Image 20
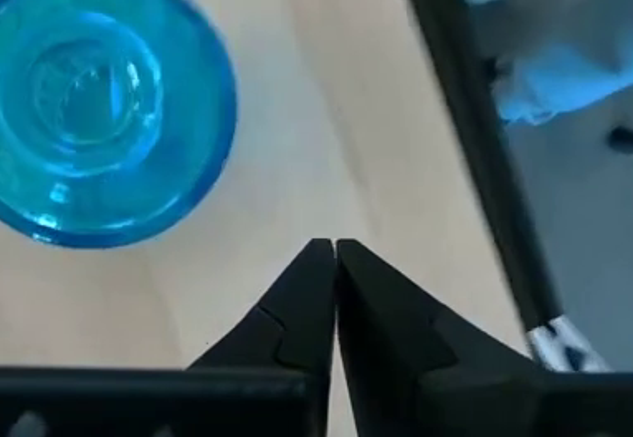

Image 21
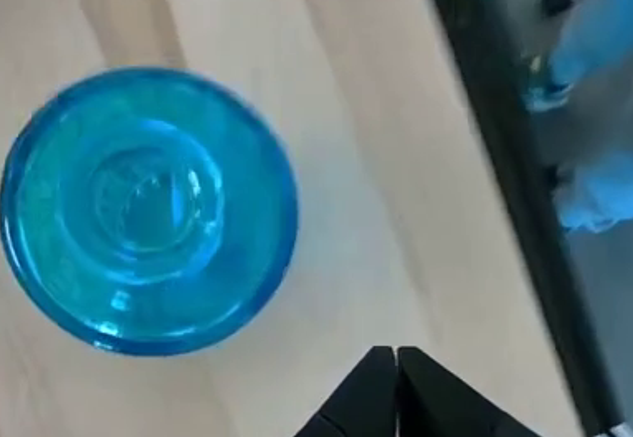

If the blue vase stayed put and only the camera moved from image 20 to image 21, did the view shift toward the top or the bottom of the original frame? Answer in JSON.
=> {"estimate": "the top"}
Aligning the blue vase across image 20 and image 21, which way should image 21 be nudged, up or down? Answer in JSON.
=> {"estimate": "up"}
